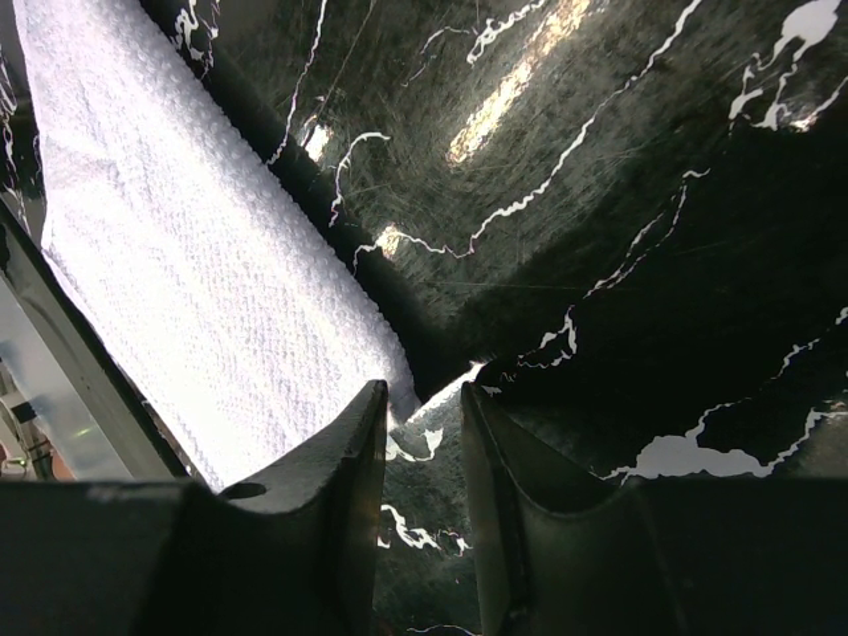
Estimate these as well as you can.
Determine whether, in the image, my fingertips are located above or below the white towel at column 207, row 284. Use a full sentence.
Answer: The fingertips appear below the white towel at column 207, row 284 in the image.
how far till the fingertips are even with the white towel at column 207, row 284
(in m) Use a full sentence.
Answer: Depth-wise, along the approach, the white towel at column 207, row 284 lies in front of the fingers by 0.070 m.
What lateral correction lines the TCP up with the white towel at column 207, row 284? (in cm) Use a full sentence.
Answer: Relative to the jaws, the side-to-side position of the white towel at column 207, row 284 is 9.0 cm to the left.
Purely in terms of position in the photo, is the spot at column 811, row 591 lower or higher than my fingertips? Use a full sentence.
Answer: The spot at column 811, row 591 is lower in the photo.
